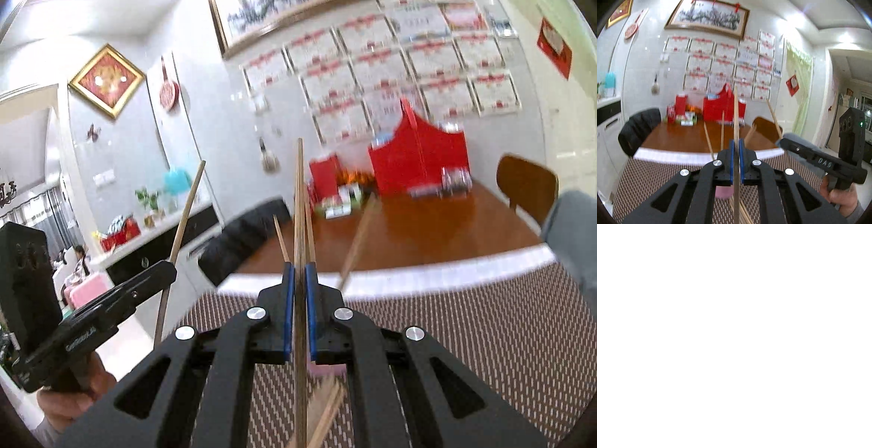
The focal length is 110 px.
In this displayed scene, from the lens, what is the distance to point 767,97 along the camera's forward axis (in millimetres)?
1399

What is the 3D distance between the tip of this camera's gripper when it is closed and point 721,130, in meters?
0.70

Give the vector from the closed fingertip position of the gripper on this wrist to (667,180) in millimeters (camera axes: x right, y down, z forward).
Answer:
(-231, 185, 123)

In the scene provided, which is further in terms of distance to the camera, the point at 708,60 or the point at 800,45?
the point at 800,45

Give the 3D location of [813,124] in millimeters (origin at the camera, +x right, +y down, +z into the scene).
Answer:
(1626, 197, 1750)

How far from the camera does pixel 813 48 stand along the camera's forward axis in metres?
1.59

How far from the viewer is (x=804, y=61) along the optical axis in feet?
4.99

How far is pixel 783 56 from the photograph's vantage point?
133.0 centimetres

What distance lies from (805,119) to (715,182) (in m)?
2.42

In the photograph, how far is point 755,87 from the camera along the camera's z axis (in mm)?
1288

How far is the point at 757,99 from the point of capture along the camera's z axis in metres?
1.35

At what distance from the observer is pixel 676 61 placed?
0.88 metres

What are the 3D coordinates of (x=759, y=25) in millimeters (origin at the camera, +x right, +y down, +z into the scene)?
(342, -1262, 1065)

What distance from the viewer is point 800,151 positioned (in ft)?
0.48

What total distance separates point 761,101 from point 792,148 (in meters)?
1.27

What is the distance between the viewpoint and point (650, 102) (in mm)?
872

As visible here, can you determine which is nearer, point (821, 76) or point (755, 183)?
point (755, 183)

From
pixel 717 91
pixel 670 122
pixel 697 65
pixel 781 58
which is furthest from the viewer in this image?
pixel 781 58

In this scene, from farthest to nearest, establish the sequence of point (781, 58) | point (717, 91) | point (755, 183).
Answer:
point (781, 58)
point (717, 91)
point (755, 183)

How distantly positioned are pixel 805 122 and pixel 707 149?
2.20m

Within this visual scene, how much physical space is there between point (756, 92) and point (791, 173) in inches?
51.53

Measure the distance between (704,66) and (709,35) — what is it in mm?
384

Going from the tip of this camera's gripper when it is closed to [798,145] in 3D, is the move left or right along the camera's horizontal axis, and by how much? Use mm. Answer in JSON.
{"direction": "right", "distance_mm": 108}

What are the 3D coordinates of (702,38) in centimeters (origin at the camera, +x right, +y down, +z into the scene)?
(-36.1, -83.9, 89.8)

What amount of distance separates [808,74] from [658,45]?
248.8 centimetres

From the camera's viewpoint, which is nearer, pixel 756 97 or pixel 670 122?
pixel 670 122

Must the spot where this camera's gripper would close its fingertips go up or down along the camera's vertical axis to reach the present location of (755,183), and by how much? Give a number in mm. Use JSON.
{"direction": "down", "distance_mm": 20}
